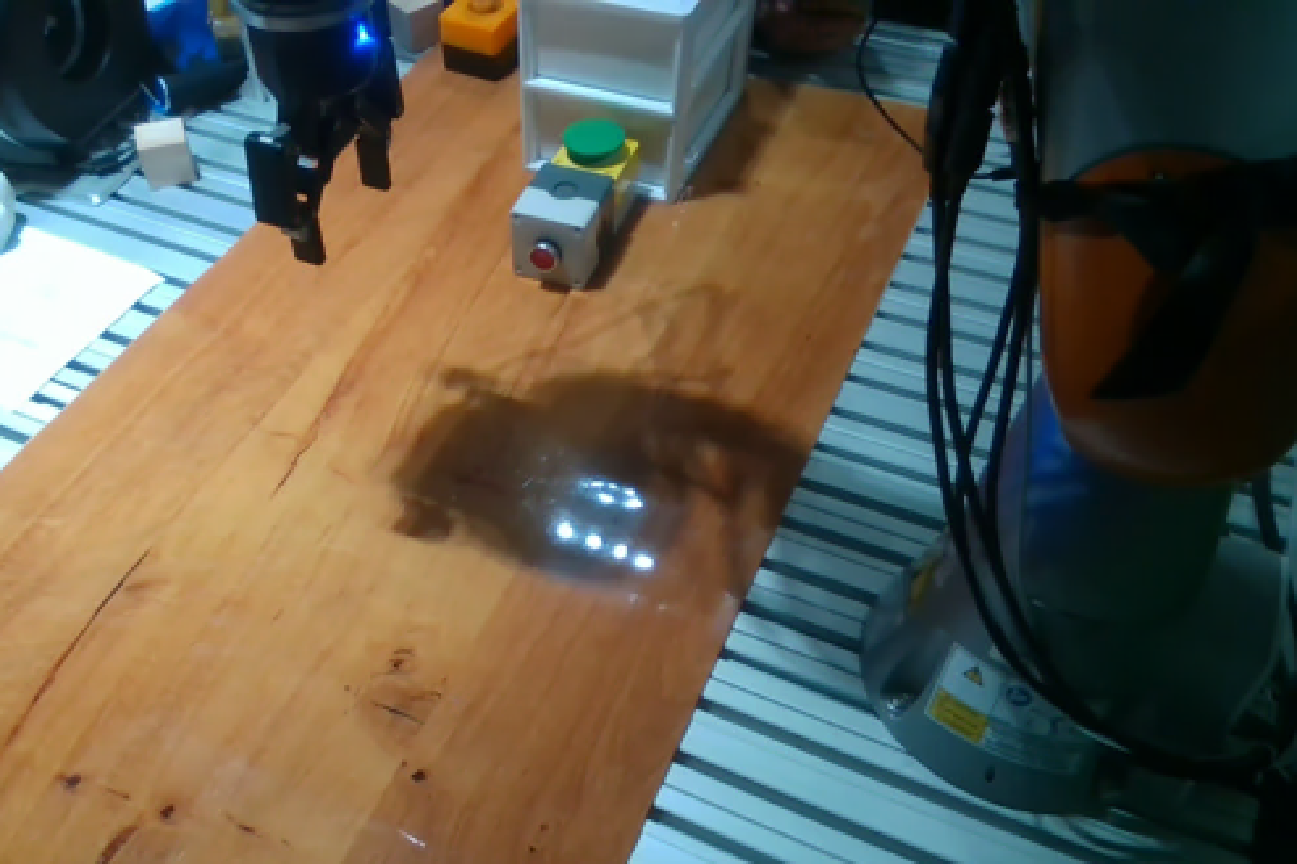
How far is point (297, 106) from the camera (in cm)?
73.0
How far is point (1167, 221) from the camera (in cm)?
47.4
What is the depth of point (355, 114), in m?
0.78
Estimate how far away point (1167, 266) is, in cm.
47.9
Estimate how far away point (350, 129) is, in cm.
78.6
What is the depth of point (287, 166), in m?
0.73
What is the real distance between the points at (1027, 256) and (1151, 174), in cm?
6.7
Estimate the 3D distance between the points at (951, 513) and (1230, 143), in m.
0.31
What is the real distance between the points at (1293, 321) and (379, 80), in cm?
55.8
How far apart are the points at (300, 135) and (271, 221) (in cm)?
5.7
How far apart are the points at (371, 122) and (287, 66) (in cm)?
9.4
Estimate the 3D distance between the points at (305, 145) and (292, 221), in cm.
4.7
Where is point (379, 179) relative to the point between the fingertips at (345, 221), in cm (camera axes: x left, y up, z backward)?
-2.2, 3.4, -1.8
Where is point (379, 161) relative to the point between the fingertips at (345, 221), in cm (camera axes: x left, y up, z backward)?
-2.3, 4.3, -0.5
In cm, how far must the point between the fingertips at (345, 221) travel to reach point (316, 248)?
5.2
